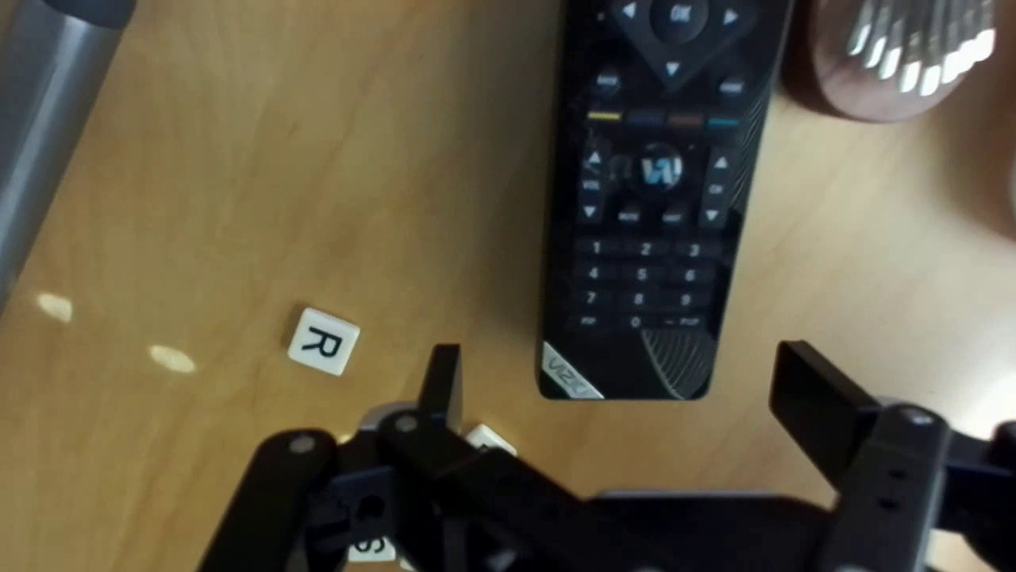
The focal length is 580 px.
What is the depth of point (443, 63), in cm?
16.2
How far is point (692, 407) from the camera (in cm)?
21.7
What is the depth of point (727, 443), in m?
0.23
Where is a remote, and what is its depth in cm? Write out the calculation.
Location: (671, 60)
Endpoints: (552, 189), (746, 205)
Apparent size = √((746 − 552)² + (205 − 189)²) = 195 px
Physical size ≈ 5.0 cm
Depth = focal length × physical size / apparent size = 580 × 5.0 / 195 = 14.9 cm
